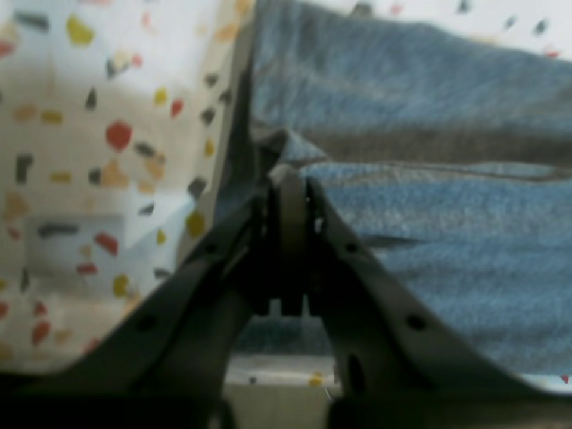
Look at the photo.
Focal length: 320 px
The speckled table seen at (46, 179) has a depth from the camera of 16.6 cm.
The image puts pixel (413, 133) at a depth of 18.1 cm.
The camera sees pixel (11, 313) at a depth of 17.0 cm.
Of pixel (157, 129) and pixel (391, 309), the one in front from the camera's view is pixel (391, 309).
